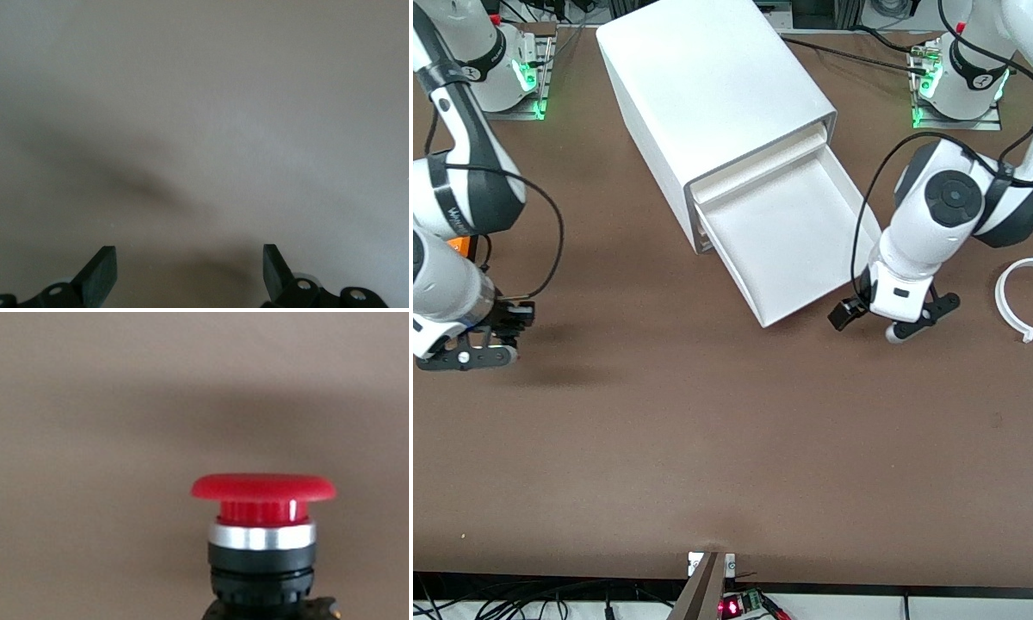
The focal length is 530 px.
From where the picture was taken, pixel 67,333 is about 31.1cm away.
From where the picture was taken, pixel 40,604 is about 35.0cm away.
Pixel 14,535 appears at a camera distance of 34.2cm.
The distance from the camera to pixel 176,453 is 31.8cm.
